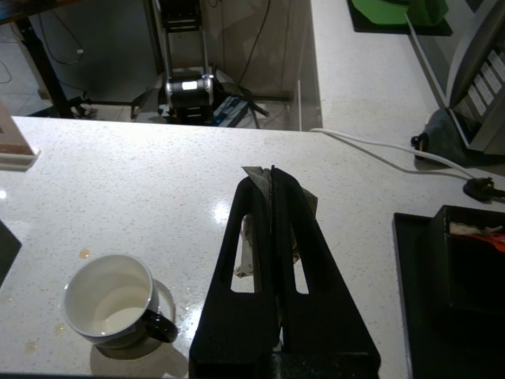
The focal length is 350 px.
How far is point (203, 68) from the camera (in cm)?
149.4
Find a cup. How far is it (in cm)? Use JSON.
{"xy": [114, 315], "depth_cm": 41.7}
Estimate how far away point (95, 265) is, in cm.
37.8
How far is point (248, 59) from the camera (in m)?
1.723
